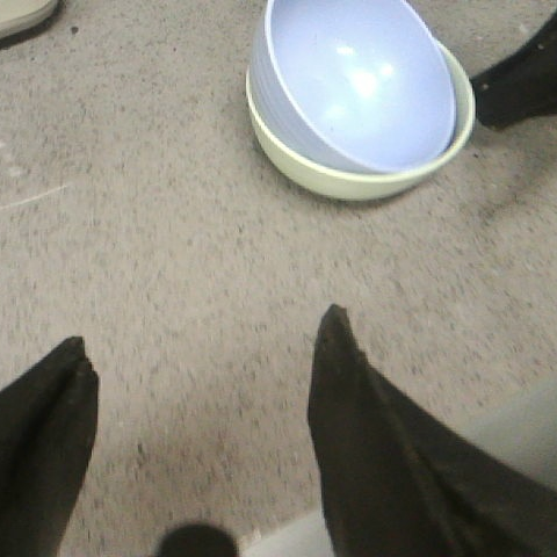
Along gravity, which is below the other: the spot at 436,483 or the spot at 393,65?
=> The spot at 393,65
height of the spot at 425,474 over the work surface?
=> ~22.3 centimetres
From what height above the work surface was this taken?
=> ~30.3 centimetres
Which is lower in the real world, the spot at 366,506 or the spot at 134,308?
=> The spot at 134,308
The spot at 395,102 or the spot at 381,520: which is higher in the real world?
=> The spot at 381,520
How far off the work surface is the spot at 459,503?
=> ~23.0 centimetres
